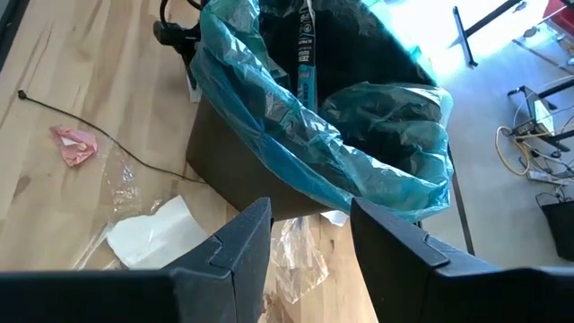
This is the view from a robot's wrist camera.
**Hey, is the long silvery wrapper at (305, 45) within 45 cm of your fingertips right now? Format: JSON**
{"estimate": true}

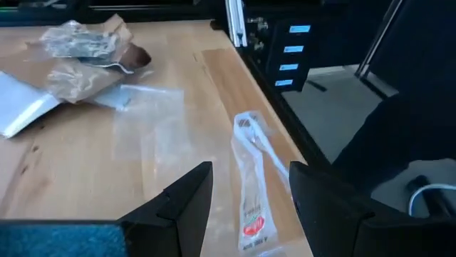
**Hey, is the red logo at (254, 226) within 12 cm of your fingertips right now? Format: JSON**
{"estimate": true}

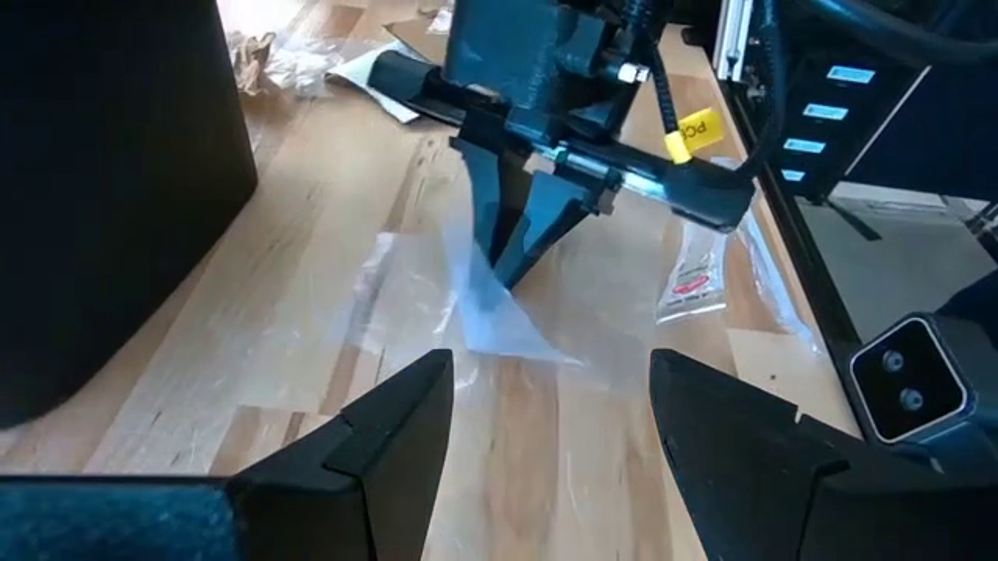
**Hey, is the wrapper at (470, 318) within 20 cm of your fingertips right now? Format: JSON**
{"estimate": true}

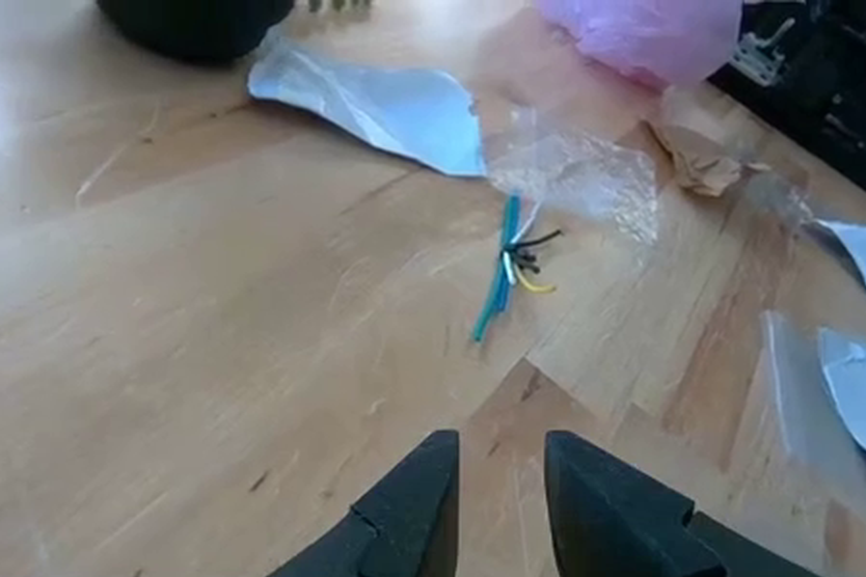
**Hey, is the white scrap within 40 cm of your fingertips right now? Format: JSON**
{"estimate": true}

